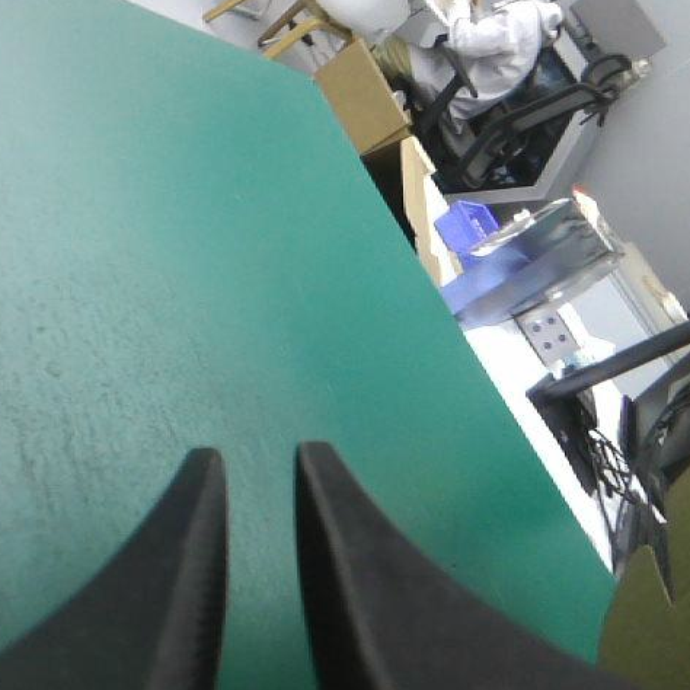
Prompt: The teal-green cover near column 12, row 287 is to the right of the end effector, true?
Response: No

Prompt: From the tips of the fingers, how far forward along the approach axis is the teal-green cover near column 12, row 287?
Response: Roughly 27.4 cm ahead of the tips.

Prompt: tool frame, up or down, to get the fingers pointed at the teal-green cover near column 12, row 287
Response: You'd move down.

